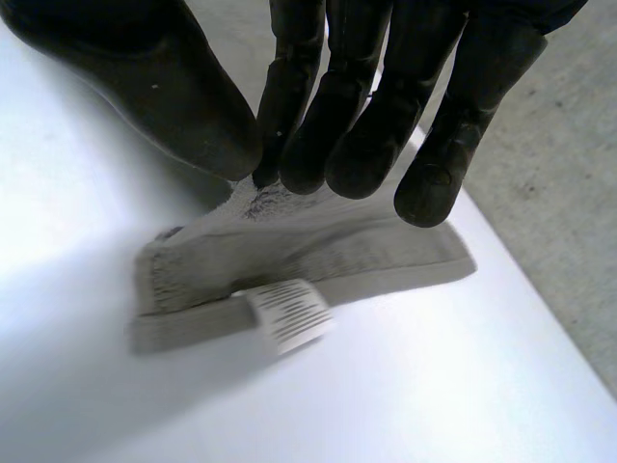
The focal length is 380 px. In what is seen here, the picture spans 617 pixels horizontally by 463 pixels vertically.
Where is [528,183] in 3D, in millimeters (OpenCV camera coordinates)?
(323, -64, 546)

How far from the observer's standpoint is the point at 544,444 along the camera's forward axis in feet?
1.32

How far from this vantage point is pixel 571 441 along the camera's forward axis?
428 mm

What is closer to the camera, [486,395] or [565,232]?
[486,395]

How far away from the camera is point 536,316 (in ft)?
1.71

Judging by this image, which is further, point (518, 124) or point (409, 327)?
point (518, 124)

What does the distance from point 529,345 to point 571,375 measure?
78 millimetres

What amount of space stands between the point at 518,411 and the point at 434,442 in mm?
139

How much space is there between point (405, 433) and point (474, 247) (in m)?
0.29

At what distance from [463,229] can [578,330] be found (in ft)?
0.70

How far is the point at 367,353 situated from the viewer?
1.144ft

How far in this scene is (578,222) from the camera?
1.677 feet

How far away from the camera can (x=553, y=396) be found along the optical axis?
0.45 metres

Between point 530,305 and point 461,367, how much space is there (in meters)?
0.20

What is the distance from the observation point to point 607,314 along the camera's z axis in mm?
502

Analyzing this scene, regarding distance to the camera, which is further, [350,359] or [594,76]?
[594,76]

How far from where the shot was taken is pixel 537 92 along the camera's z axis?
1.723ft

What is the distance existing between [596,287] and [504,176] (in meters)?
0.19

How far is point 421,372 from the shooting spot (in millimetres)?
368

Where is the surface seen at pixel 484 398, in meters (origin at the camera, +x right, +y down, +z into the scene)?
(0.188, 0.178, 0.394)

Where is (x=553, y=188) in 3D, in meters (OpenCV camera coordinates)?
(0.347, -0.055, 0.526)
